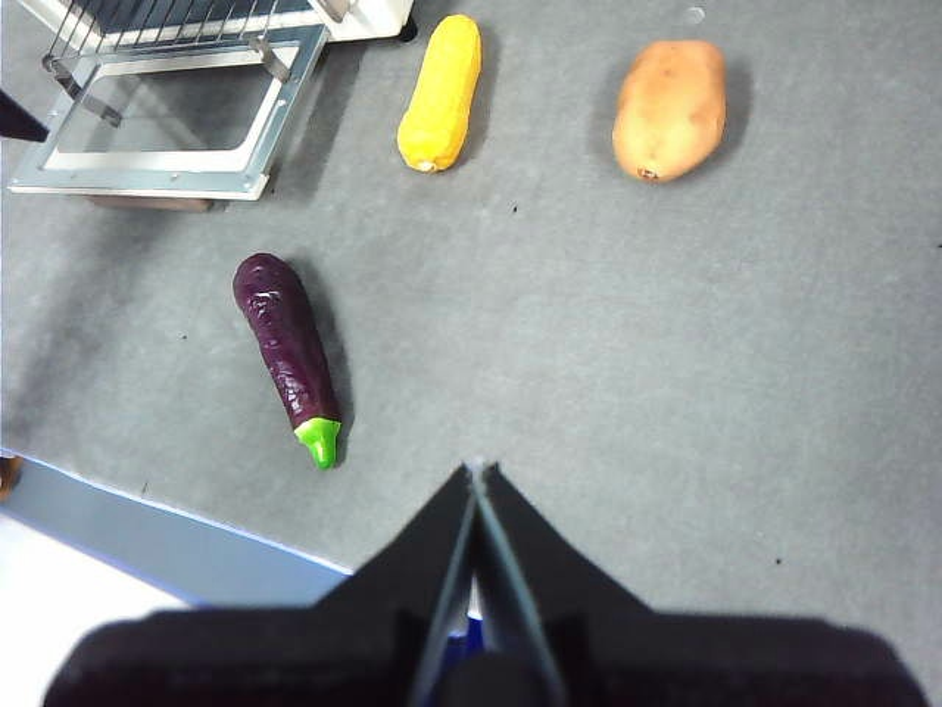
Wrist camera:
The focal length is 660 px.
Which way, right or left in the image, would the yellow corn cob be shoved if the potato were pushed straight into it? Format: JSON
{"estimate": "left"}

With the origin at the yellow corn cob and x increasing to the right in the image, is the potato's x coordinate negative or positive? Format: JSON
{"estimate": "positive"}

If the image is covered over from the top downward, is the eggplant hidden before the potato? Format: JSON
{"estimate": "no"}

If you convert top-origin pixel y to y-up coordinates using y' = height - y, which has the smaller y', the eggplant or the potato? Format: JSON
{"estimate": "the eggplant"}

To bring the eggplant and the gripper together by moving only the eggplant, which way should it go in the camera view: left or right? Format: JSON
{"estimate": "right"}

